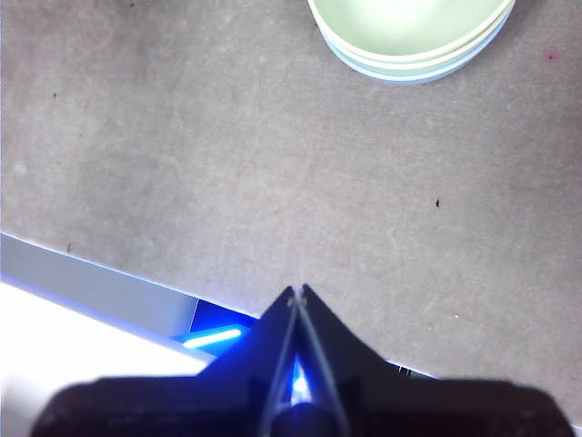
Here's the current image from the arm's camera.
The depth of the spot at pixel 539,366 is 29 centimeters.
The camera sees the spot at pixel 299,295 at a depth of 13 centimeters.
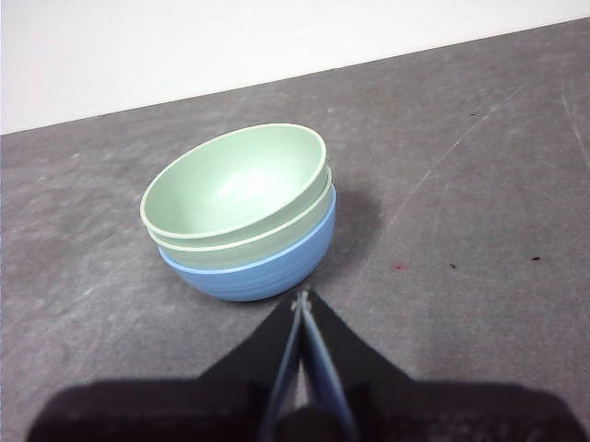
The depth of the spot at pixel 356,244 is 33 centimeters.
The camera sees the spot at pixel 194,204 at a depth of 34 centimeters.
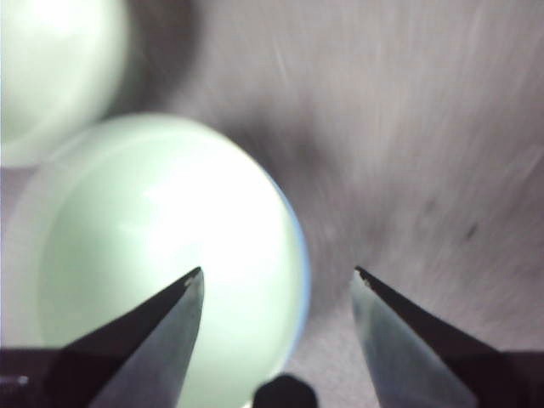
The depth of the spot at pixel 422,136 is 21 centimeters.
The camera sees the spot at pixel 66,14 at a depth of 25 centimeters.
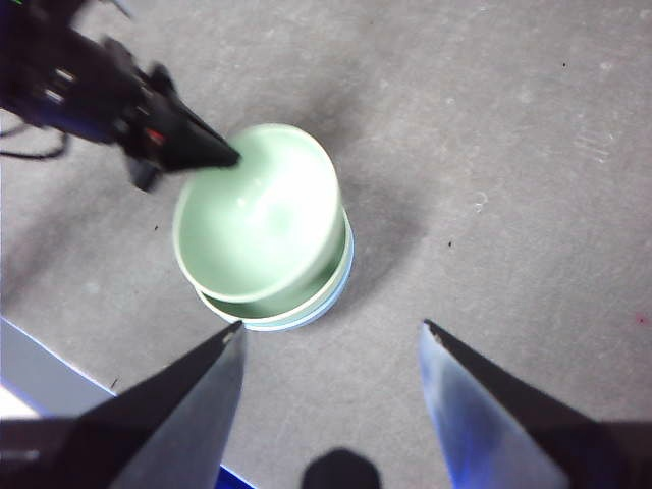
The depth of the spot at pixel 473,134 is 46 centimeters.
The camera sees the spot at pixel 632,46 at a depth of 47 centimeters.
